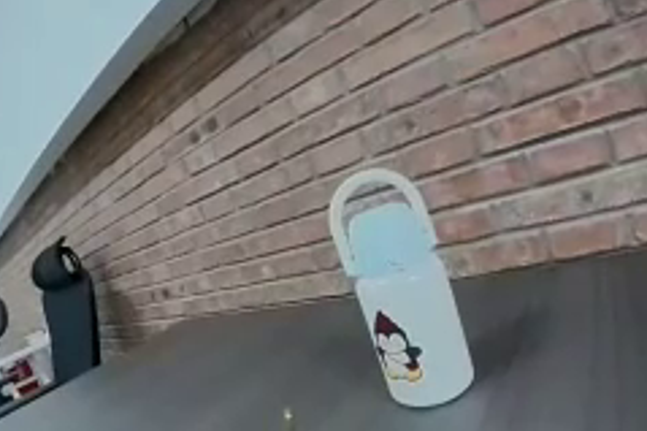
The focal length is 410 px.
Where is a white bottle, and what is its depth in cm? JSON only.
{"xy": [388, 242], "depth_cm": 35.4}
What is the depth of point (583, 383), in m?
0.295
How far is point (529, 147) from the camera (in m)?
0.534
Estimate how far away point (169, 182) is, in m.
1.054
